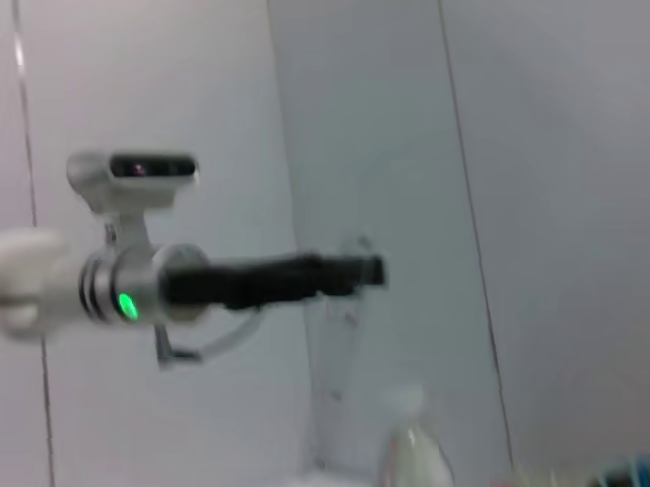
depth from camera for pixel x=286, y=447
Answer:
96.8cm.
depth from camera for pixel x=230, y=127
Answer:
99.2cm.
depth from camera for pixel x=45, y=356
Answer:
80.8cm.
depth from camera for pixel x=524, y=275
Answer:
66.7cm.
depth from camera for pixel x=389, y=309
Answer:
84.4cm.
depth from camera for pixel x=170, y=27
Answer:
96.2cm.
